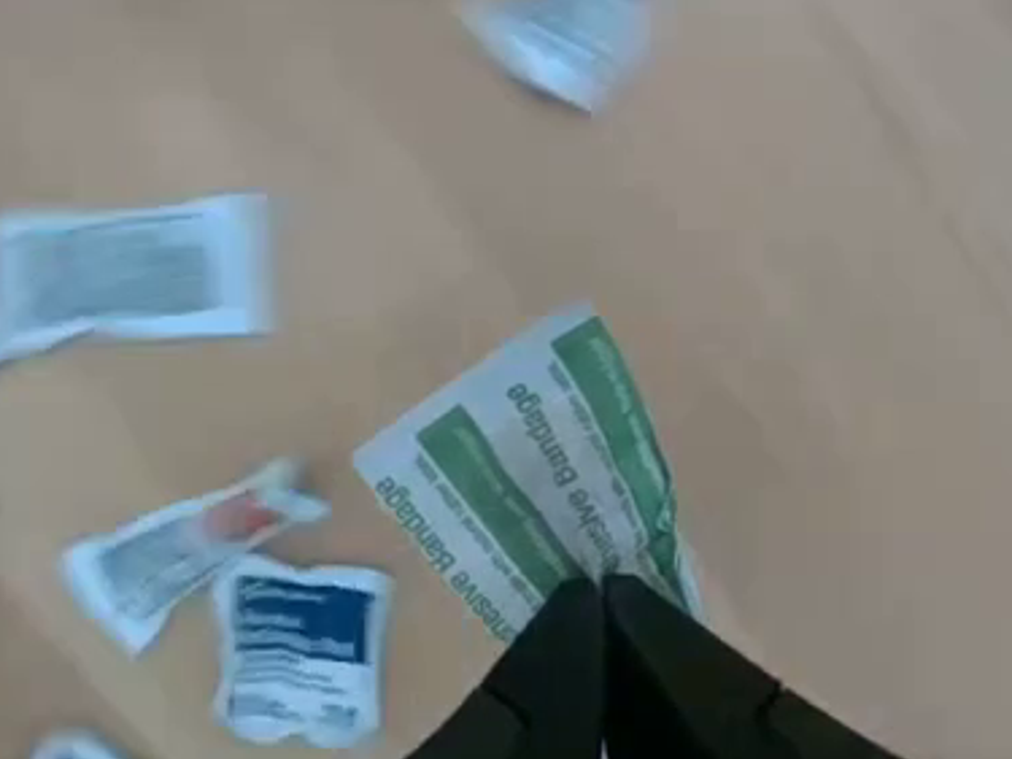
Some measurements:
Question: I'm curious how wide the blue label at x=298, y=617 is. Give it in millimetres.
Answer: 17 mm

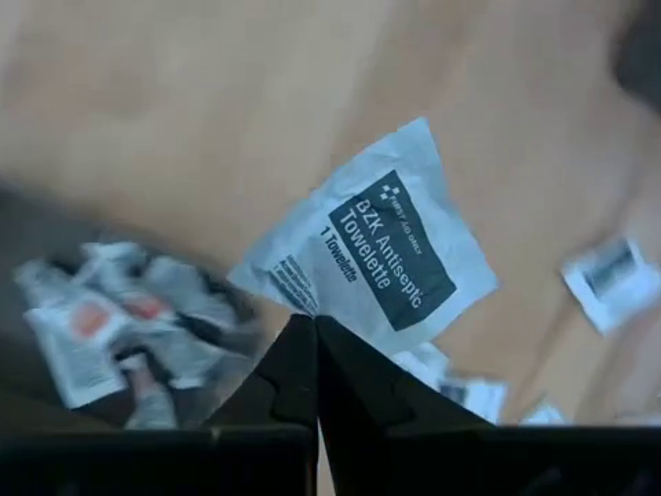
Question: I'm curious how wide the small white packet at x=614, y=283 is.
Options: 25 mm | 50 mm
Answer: 50 mm

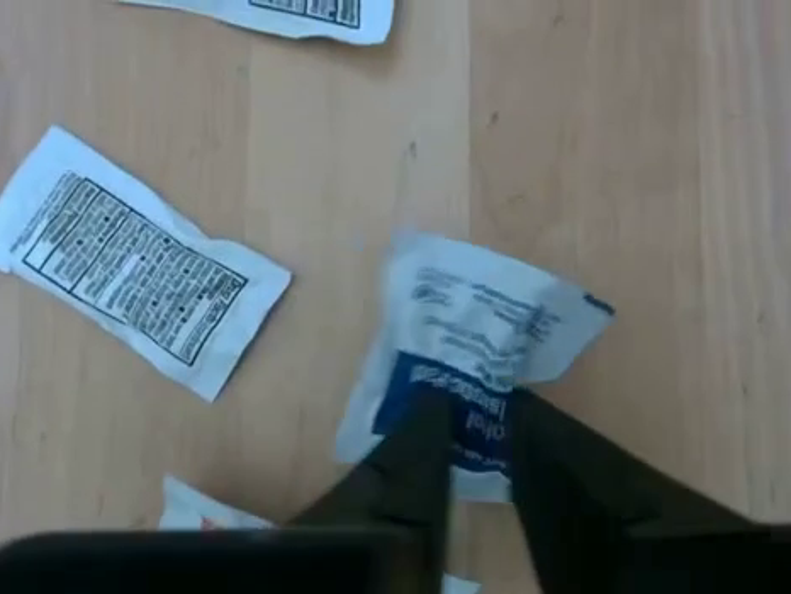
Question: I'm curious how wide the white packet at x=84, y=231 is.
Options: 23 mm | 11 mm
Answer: 23 mm

